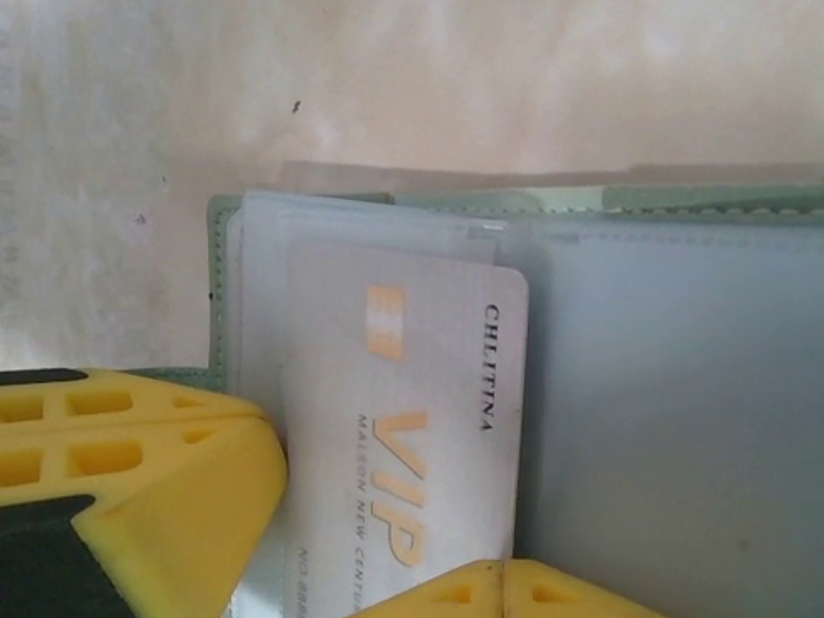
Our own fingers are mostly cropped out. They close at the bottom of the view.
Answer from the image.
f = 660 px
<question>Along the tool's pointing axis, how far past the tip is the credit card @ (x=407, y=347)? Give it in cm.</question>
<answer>2.1</answer>
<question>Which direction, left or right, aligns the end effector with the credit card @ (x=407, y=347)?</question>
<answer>left</answer>
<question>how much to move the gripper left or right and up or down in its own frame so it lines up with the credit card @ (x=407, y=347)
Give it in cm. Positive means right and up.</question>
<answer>[-1.5, 2.9]</answer>
